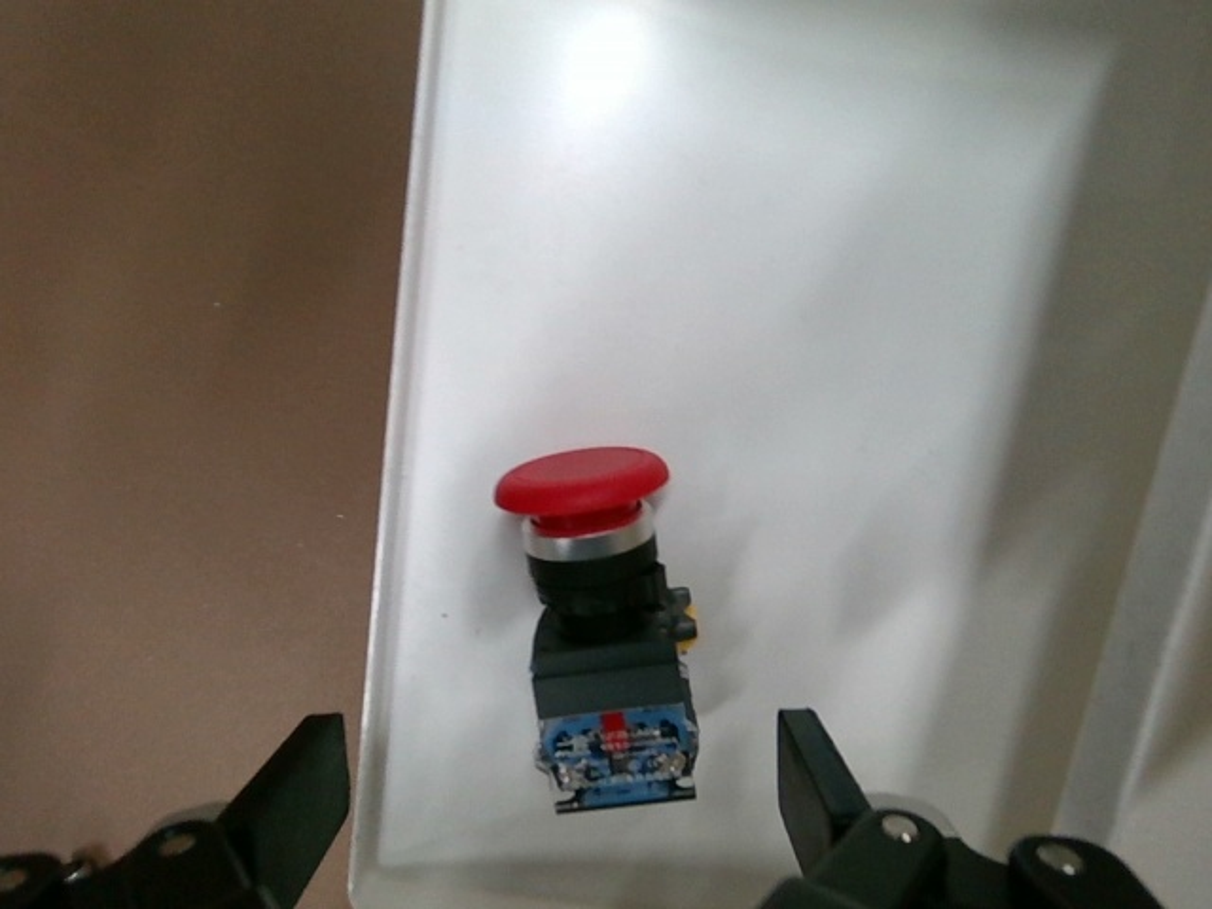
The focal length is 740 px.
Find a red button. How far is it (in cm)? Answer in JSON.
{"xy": [588, 491], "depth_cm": 15.9}
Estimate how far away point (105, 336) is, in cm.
33.6
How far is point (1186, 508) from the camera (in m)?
0.20
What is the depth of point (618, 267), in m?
0.18
